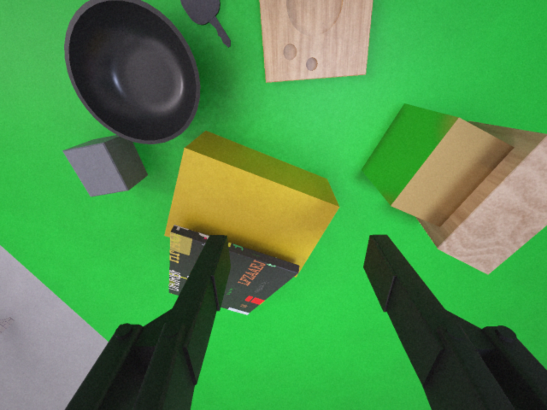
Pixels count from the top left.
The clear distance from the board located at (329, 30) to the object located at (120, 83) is 0.050 m.
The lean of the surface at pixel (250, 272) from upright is 67°.
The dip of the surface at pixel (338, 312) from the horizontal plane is 0°.
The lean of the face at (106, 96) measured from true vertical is 40°.
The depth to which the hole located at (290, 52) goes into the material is 0.004 m.
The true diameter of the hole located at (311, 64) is 0.009 m.
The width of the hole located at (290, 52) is 0.010 m.
